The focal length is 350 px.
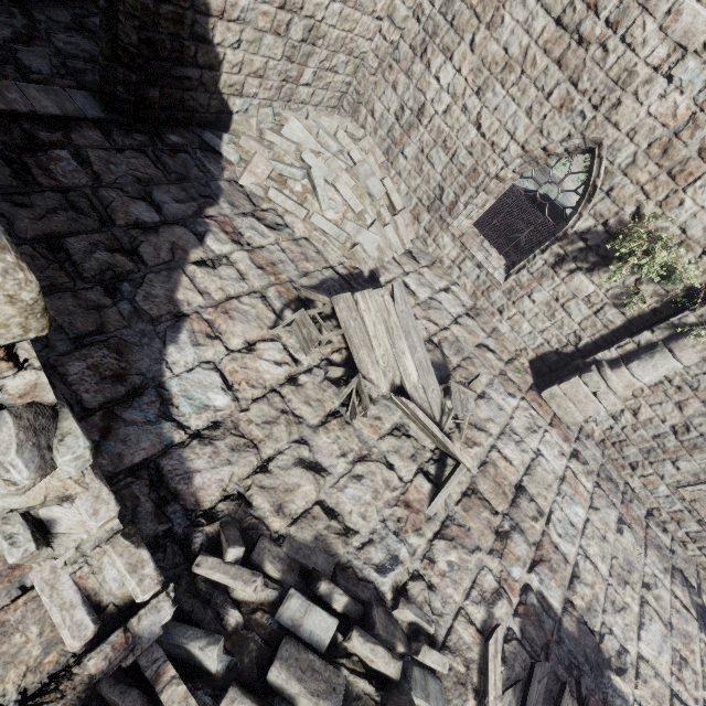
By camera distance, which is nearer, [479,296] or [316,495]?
[316,495]

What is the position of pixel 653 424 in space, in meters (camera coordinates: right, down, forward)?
(6.95, 1.65, 8.16)

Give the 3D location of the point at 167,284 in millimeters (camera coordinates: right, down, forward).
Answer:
(-2836, -1052, 5387)

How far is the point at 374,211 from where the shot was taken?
8.64m

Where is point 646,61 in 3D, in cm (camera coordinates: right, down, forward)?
(505, -501, 606)

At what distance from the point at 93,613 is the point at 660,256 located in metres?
9.38

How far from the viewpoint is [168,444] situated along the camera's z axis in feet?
14.2

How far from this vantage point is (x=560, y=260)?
8062 millimetres

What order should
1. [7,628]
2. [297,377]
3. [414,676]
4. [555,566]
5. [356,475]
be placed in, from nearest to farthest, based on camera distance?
[7,628] → [414,676] → [356,475] → [297,377] → [555,566]

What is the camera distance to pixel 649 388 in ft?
25.2

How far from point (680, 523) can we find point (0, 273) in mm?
12577

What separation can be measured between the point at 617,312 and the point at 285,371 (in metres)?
7.33

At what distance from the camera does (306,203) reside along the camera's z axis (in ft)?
25.2

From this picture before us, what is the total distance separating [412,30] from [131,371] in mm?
9519

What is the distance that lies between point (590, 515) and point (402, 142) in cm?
992

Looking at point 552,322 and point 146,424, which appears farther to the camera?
point 552,322

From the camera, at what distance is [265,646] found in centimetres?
350

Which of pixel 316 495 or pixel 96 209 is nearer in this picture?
pixel 316 495

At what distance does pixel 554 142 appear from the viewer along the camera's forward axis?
7.30 m

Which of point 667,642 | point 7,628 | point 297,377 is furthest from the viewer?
point 667,642

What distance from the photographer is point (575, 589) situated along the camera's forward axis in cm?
632

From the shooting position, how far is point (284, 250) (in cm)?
703

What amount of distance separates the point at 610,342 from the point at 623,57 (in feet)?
17.8
